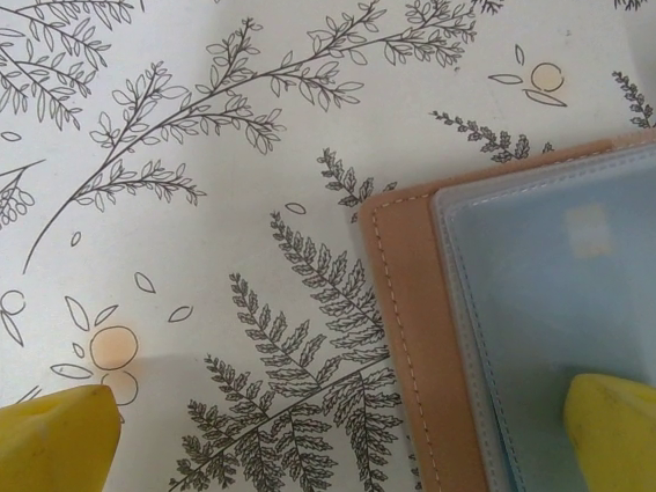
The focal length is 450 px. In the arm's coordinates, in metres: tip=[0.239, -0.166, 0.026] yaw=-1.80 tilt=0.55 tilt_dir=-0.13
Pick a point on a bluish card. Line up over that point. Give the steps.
Bluish card: pixel (589, 307)
Where the gripper would land: (344, 387)
Error right in the picture ≈ 0.053 m
Error up in the picture ≈ 0.020 m
Picture right, in the arm's axes = (cos(yaw), sin(yaw)) = (cos(-1.80), sin(-1.80)) = (-0.227, -0.974)
Picture up, in the arm's axes = (-sin(yaw), cos(yaw)) = (0.974, -0.227)
Move = error right · picture right + error up · picture up = 0.053 · (-0.227, -0.974) + 0.020 · (0.974, -0.227) = (0.007, -0.056) m
Goal = tip + move = (0.239, -0.166) + (0.007, -0.056) = (0.246, -0.222) m
Length of the move = √(0.007² + (-0.056)²) = 0.056 m
Lined up to begin with (within 0.02 m)? 0.056 ≥ 0.02, so no
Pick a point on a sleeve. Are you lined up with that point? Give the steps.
Sleeve: pixel (514, 261)
Where the gripper would land: (344, 387)
Error right in the picture ≈ 0.038 m
Error up in the picture ≈ 0.029 m
Picture right, in the arm's axes = (cos(yaw), sin(yaw)) = (cos(-1.80), sin(-1.80)) = (-0.227, -0.974)
Picture up, in the arm's axes = (-sin(yaw), cos(yaw)) = (0.974, -0.227)
Move = error right · picture right + error up · picture up = 0.038 · (-0.227, -0.974) + 0.029 · (0.974, -0.227) = (0.020, -0.044) m
Goal = tip + move = (0.239, -0.166) + (0.020, -0.044) = (0.259, -0.210) m
Length of the move = √(0.020² + (-0.044)²) = 0.048 m
Lined up (within 0.02 m)? 0.048 ≥ 0.02, so no
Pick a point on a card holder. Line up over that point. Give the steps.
Card holder: pixel (403, 343)
Where the gripper would land: (344, 387)
Error right in the picture ≈ 0.014 m
Error up in the picture ≈ 0.011 m
Picture right, in the arm's axes = (cos(yaw), sin(yaw)) = (cos(-1.80), sin(-1.80)) = (-0.227, -0.974)
Picture up, in the arm's axes = (-sin(yaw), cos(yaw)) = (0.974, -0.227)
Move = error right · picture right + error up · picture up = 0.014 · (-0.227, -0.974) + 0.011 · (0.974, -0.227) = (0.008, -0.016) m
Goal = tip + move = (0.239, -0.166) + (0.008, -0.016) = (0.247, -0.182) m
Length of the move = √(0.008² + (-0.016)²) = 0.018 m
Lined up to begin with (within 0.02 m)? 0.018 < 0.02, so yes
